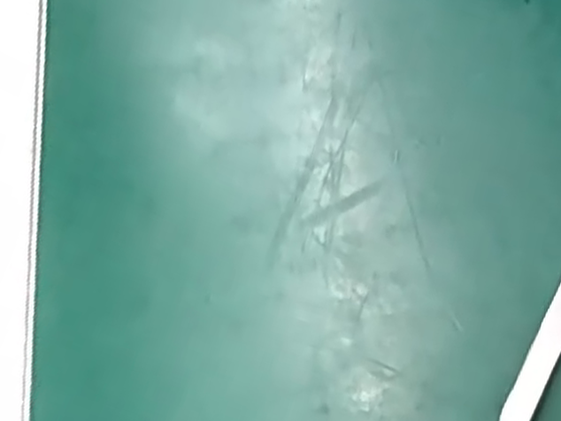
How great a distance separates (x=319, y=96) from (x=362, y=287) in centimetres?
8.6

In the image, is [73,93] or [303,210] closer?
[303,210]

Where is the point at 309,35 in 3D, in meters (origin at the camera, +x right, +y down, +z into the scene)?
(0.013, -0.074, 0.299)

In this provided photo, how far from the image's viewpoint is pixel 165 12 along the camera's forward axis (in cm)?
32.3

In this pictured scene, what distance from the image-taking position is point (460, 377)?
217 millimetres

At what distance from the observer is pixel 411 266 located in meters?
0.238

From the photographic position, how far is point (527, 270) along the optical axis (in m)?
0.233

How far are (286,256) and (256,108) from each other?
0.230 feet

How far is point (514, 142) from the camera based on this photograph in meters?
0.260

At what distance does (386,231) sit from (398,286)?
0.021 meters

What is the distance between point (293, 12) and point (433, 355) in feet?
0.533

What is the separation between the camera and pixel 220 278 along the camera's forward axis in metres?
0.244

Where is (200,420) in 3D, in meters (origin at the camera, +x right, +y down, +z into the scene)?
(-0.024, 0.065, 0.220)

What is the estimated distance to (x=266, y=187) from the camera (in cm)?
26.2

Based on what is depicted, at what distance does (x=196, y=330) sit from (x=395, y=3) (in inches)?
6.47

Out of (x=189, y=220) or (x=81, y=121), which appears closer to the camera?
(x=189, y=220)

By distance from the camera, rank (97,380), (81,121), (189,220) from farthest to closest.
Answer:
(81,121)
(189,220)
(97,380)

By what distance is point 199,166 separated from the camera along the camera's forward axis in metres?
0.274

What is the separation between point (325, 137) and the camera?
10.65 inches

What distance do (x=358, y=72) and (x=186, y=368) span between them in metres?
0.135

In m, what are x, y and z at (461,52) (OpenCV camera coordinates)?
(0.075, -0.065, 0.283)

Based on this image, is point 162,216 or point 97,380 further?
point 162,216

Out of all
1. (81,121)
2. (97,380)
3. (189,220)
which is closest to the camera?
(97,380)
